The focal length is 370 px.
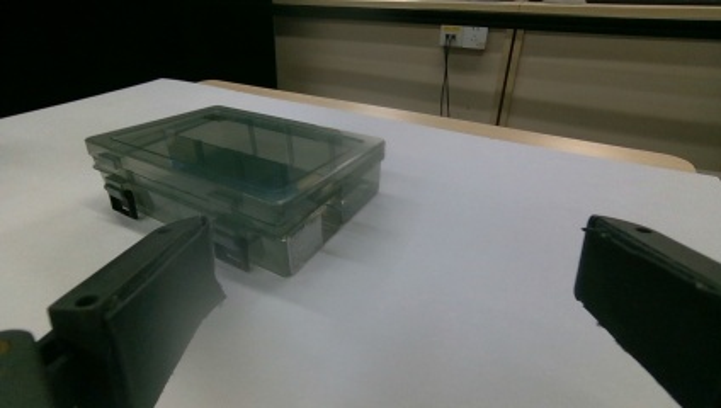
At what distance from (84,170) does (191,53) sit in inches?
34.95

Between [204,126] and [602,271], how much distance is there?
354 mm

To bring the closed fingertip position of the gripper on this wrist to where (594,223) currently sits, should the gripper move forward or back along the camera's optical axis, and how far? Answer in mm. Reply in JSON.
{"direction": "back", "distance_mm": 27}

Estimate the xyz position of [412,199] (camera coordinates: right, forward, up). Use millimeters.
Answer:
(44, 309, 3)

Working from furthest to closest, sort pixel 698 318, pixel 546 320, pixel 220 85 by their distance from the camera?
pixel 220 85, pixel 546 320, pixel 698 318

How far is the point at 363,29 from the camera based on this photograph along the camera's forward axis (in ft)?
4.945

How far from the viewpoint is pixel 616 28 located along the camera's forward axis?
3.932 feet

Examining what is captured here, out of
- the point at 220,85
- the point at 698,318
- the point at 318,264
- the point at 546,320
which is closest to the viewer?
the point at 698,318

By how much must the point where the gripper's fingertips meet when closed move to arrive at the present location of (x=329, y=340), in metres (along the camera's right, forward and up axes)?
(-0.025, 0.079, -0.065)

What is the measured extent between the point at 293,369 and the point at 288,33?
1.705 metres

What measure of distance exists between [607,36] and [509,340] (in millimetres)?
1421

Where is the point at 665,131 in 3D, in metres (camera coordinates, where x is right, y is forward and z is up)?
(1.079, 1.293, 0.253)

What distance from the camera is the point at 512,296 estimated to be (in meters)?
0.216

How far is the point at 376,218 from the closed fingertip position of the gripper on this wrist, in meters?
0.175

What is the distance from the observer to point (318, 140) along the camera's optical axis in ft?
1.074

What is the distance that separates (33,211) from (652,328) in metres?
0.395

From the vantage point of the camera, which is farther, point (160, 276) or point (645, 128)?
point (645, 128)

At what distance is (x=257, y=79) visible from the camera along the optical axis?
136.2 centimetres

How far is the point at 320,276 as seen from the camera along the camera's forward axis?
232 mm

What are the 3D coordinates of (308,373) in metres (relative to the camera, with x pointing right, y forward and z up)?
(-0.024, 0.176, -0.081)

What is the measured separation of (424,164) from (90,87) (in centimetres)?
92.5

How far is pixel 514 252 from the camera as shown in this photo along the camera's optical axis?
25.1cm

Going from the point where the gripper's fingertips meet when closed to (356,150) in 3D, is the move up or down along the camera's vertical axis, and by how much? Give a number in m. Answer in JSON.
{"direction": "up", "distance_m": 0.046}

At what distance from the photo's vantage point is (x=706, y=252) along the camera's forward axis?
24.6 centimetres

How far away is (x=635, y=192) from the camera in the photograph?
315 mm

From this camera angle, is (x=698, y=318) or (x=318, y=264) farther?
(x=318, y=264)

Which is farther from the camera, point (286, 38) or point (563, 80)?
point (286, 38)
